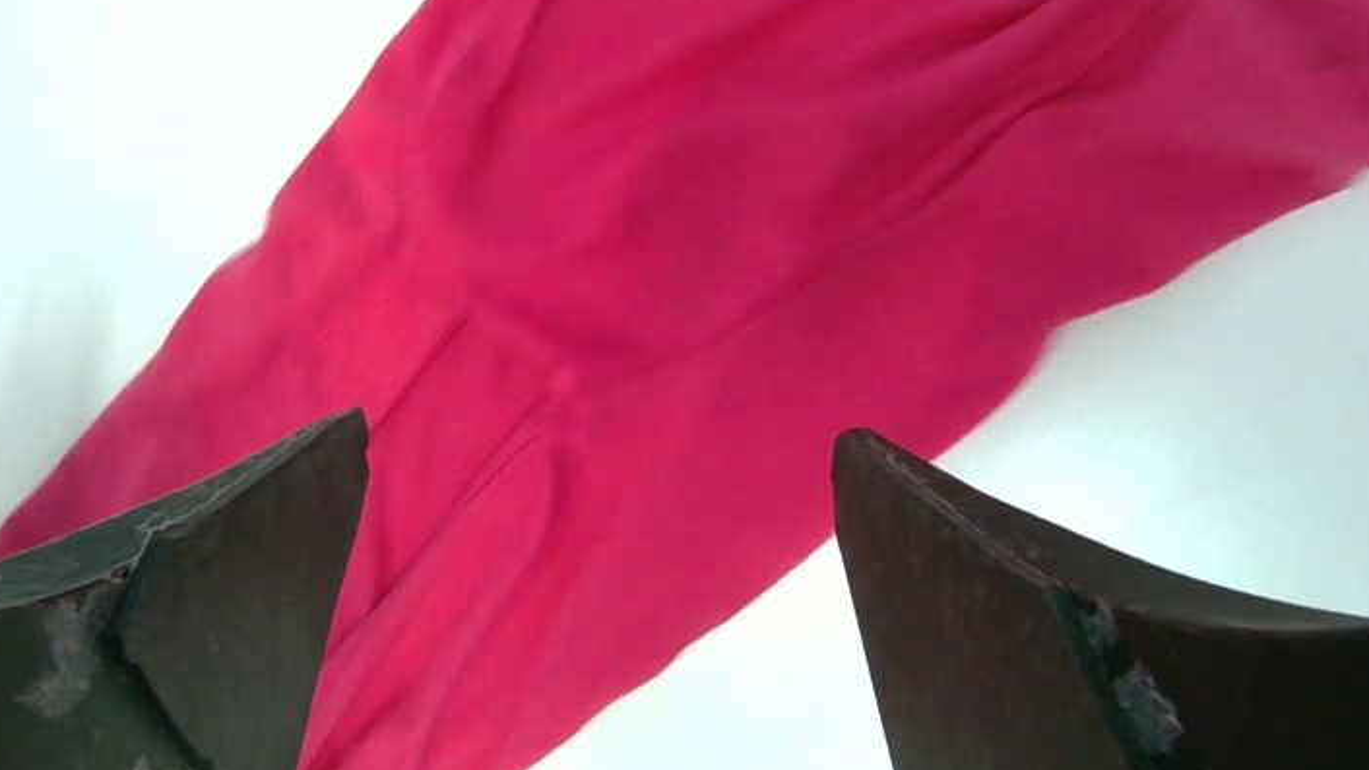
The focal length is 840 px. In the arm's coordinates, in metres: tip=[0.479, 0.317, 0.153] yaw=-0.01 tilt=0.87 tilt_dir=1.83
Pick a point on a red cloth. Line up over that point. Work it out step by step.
Red cloth: at (780, 132)
Where the gripper would land: (719, 380)
Error right in the picture ≈ 0.018 m
Error up in the picture ≈ 0.078 m
Picture right, in the arm's axes = (cos(yaw), sin(yaw)) = (cos(-0.01), sin(-0.01)) = (1.000, -0.010)
Picture up, in the arm's axes = (-sin(yaw), cos(yaw)) = (0.010, 1.000)
Move = error right * picture right + error up * picture up = 0.018 * (1.000, -0.010) + 0.078 * (0.010, 1.000) = (0.019, 0.078) m
Goal = tip + move = (0.479, 0.317) + (0.019, 0.078) = (0.498, 0.395) m
Distance to move = sqrt(0.019^2 + 0.078^2) = 0.080 m
Lined up already (within 0.02 m)? 0.080 >= 0.02, so no
